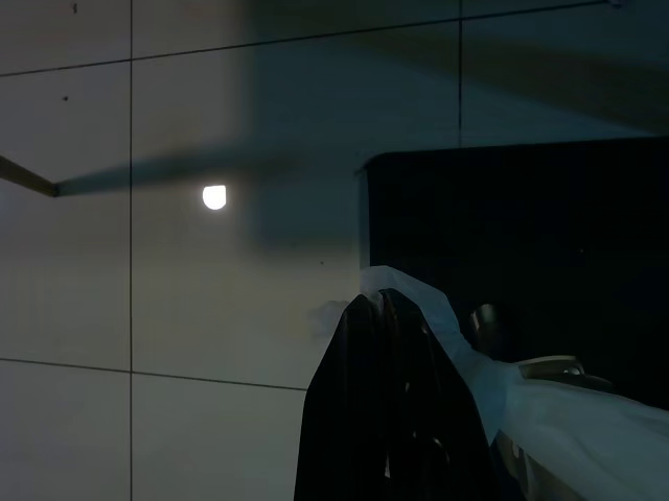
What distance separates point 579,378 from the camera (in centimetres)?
29.7

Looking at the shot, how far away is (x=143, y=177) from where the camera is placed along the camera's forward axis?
0.78 metres

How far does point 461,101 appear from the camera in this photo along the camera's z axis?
0.64 m

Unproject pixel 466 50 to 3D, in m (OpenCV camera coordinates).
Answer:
(0.193, -0.305, 0.636)

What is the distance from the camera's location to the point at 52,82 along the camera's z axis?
82.3cm

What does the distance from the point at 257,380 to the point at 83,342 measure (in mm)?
374

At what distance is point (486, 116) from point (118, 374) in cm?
79.4

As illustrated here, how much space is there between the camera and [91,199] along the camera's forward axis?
2.648ft

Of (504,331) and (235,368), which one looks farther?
(235,368)

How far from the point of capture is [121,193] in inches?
31.12

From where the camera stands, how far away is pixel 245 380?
736 mm

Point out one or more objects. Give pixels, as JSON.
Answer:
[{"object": "white crumpled tissue", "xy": [477, 382]}]

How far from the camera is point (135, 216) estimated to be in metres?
0.78

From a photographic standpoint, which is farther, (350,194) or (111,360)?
(111,360)

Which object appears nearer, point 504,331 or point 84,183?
point 504,331

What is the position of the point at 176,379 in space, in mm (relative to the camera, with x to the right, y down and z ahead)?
(-298, 233, 773)

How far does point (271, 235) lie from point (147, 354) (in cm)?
33.4

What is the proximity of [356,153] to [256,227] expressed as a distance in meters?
0.21
